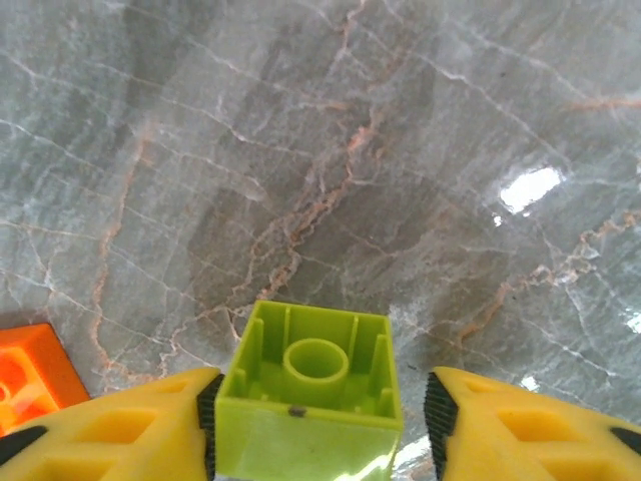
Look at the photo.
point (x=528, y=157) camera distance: 0.076 m
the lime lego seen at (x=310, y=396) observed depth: 0.076 m
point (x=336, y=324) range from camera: 0.088 m
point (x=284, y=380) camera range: 0.079 m
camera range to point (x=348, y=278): 0.089 m
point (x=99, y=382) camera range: 0.108 m
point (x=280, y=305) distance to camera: 0.088 m
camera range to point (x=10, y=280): 0.097 m
